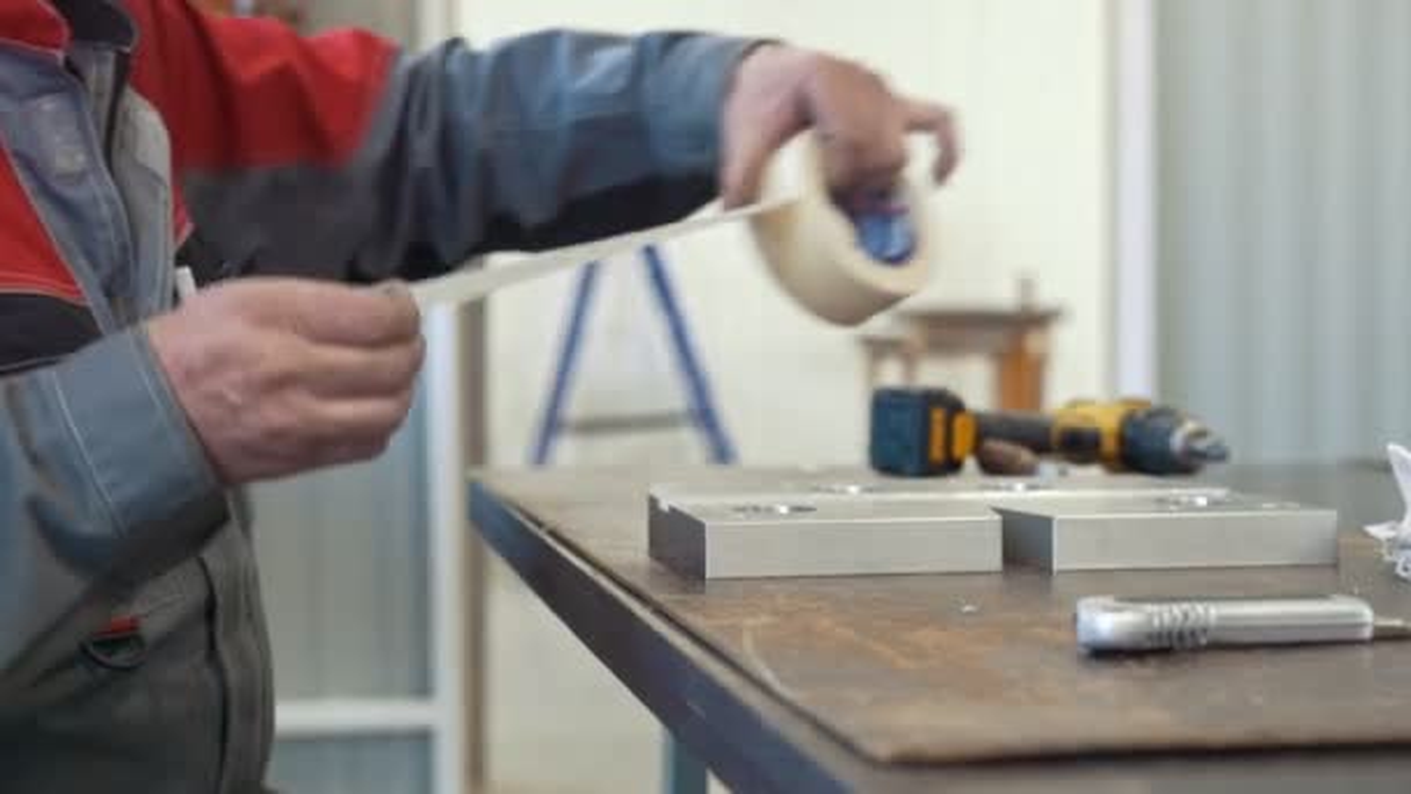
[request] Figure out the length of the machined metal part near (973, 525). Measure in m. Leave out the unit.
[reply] 0.26
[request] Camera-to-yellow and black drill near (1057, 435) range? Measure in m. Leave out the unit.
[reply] 1.45
